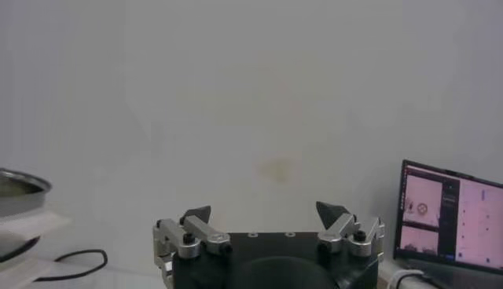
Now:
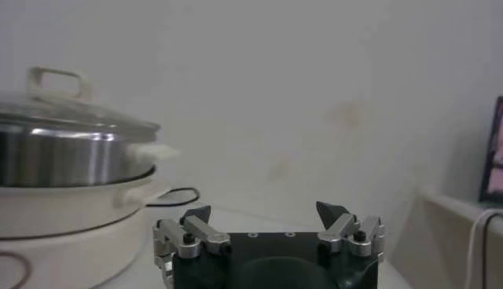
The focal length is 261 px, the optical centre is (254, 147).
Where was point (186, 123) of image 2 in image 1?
[102, 174]
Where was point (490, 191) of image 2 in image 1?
[401, 247]
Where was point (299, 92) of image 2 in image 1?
[229, 146]
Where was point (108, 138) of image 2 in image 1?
out of view
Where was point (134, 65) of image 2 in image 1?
[44, 106]
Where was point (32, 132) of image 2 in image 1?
out of view
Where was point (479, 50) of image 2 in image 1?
[387, 118]
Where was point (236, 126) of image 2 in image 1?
[160, 178]
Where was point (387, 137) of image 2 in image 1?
[314, 194]
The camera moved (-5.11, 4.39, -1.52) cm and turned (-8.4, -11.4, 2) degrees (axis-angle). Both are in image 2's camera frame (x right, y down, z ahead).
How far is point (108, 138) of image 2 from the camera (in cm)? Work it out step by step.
In image 1: out of view, so can't triangulate
Depth by eye ≈ 31.0 cm
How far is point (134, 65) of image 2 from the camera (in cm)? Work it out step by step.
In image 1: (44, 106)
Lens distortion: small
With the camera's turn undone = (44, 106) rotated by (8.4, 11.4, -2) degrees = (112, 79)
Shift in x = 112 - 134 = -22 px
Pixels from centre = 112 - 254 = -142 px
Depth = (focal length · move right - pixels from centre · move ahead) / shift = (261 · (-5.11) - (-142) · (-1.52)) / (-22) = (-1333.71 - 215.84) / (-22) = -1549.55 / (-22) = 70.4 cm
